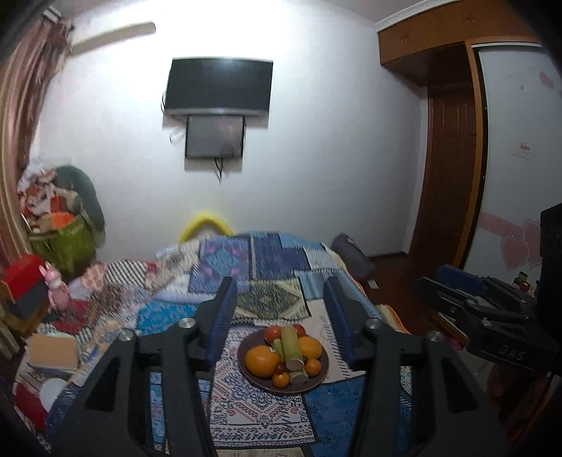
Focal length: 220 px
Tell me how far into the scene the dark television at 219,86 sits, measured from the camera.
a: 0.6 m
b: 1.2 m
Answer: b
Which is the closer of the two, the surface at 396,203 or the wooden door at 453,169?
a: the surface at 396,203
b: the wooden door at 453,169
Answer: b
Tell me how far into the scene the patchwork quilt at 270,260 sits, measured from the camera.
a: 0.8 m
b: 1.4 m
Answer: a
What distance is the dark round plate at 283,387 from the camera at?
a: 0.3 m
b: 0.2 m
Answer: a
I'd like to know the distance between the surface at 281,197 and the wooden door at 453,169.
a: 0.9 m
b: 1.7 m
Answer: b
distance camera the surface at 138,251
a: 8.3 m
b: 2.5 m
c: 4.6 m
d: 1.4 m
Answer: d
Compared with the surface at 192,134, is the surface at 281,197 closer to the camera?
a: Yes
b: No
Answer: b
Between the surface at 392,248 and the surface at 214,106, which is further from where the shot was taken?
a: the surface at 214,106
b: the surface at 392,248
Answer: b
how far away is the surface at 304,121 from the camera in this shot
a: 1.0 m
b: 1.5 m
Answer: b
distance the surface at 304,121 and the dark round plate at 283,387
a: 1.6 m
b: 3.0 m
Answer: a
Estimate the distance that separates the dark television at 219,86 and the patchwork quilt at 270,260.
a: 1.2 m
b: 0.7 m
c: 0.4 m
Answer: a
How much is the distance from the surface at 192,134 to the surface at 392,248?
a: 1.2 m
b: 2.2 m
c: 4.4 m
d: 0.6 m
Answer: b
